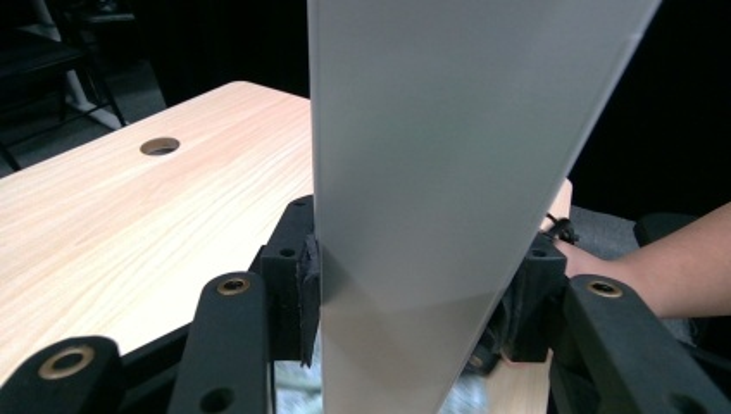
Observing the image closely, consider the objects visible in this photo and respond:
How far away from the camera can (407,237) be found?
0.256 ft

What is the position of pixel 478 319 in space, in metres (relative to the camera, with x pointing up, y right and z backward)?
(-0.027, 0.027, -0.089)

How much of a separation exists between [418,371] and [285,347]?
48mm

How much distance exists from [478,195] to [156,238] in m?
0.381

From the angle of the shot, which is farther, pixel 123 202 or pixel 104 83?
pixel 104 83

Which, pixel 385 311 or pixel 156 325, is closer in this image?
pixel 385 311

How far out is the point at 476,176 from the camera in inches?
2.64

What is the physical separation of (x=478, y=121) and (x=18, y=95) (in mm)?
2179

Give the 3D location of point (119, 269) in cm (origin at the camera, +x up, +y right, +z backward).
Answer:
(-5.7, -22.3, -33.8)

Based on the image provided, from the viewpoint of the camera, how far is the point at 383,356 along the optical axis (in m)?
0.107

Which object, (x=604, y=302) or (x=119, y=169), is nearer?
(x=604, y=302)

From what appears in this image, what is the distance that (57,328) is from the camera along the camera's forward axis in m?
0.289

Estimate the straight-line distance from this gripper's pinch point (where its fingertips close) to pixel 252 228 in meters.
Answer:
0.309

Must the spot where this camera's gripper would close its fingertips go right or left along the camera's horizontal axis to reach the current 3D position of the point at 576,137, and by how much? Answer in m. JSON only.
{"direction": "right", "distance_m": 0.024}

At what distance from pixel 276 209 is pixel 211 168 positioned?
0.395 feet

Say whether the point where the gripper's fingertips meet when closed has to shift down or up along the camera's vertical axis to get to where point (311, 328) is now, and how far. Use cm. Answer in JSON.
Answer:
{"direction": "down", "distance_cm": 2.0}

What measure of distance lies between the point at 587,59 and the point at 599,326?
4.2 cm

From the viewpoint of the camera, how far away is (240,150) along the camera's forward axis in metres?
0.510

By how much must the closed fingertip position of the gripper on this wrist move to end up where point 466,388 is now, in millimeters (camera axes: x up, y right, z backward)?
(-126, 64, -159)

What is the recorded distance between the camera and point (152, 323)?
0.981ft

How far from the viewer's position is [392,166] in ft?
0.228

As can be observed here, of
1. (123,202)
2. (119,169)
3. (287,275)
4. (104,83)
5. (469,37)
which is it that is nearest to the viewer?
(469,37)

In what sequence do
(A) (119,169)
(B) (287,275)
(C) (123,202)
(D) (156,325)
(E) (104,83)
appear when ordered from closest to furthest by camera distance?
(B) (287,275)
(D) (156,325)
(C) (123,202)
(A) (119,169)
(E) (104,83)

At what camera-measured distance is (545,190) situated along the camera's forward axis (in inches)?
2.59

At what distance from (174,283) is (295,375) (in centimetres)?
14.6

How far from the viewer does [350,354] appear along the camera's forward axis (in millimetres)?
112

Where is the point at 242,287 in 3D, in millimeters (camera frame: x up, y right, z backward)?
(-15, -23, -71)
